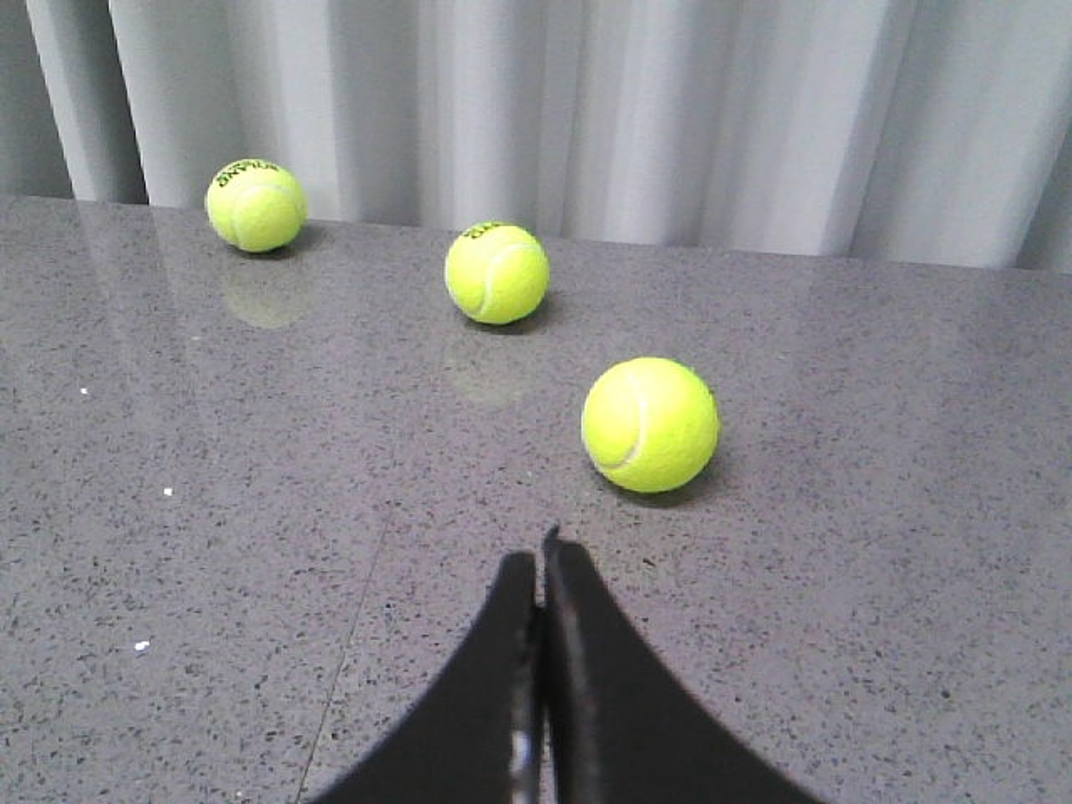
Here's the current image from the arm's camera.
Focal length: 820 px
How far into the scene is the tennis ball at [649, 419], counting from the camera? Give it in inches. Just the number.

15

